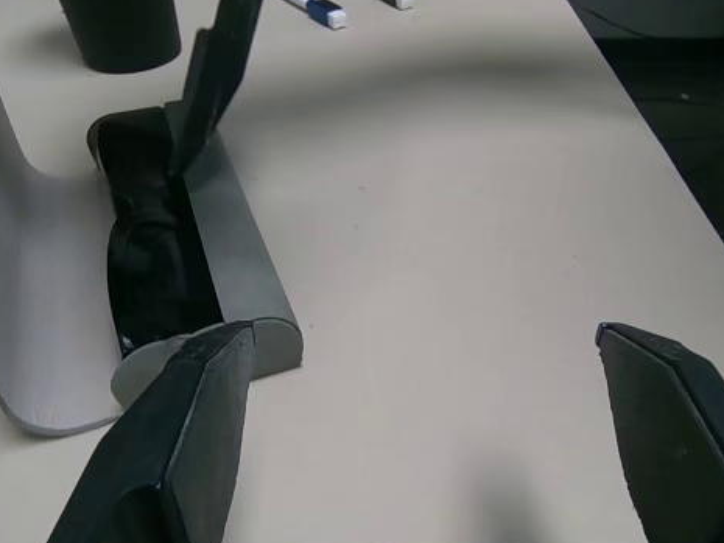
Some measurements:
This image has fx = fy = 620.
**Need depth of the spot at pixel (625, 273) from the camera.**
Around 8.9 in.

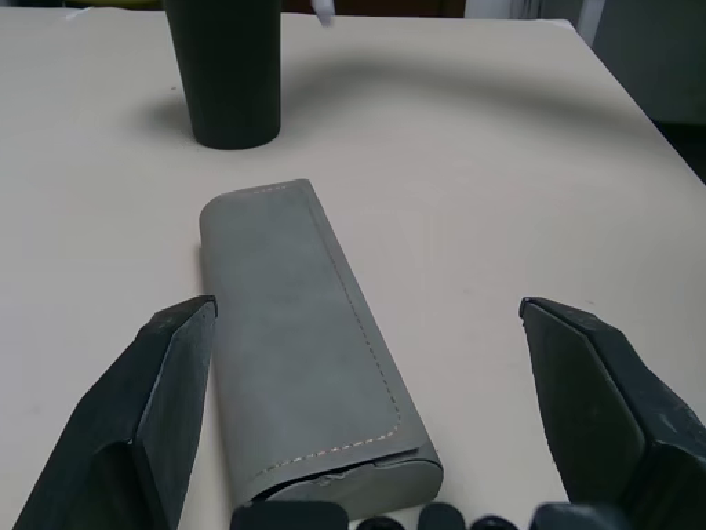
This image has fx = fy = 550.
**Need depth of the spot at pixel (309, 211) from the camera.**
Around 9.4 in.

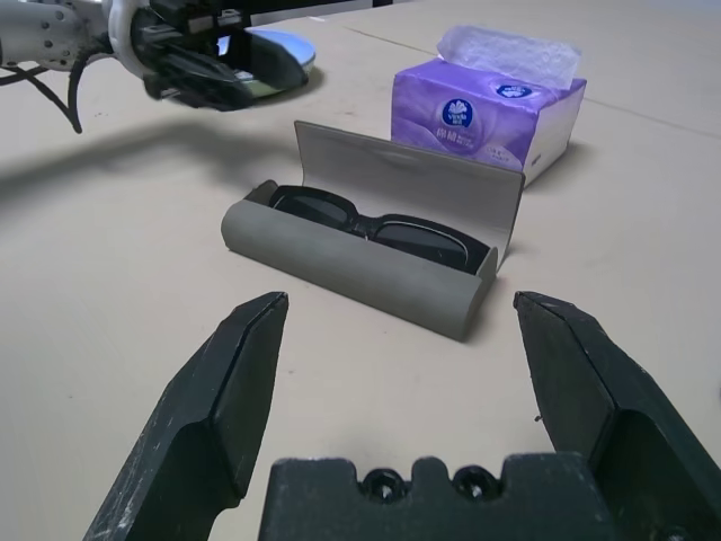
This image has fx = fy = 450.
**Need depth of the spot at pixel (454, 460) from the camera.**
Around 6.7 in.

